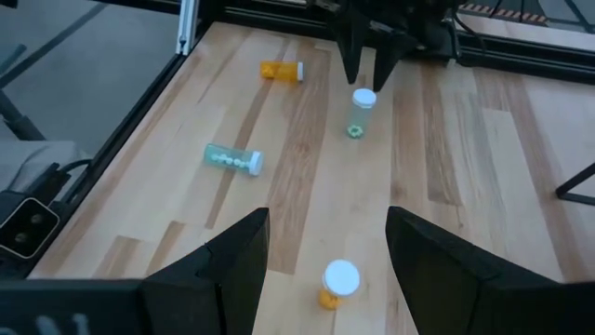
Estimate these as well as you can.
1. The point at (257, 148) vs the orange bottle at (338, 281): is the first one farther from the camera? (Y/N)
Y
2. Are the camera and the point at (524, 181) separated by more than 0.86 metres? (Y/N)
N
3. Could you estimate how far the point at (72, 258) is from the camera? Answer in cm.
27.5 centimetres
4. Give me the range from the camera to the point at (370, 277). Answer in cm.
28.5 centimetres
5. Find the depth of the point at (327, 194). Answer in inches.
13.3 inches
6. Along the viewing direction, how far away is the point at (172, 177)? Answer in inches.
13.2 inches
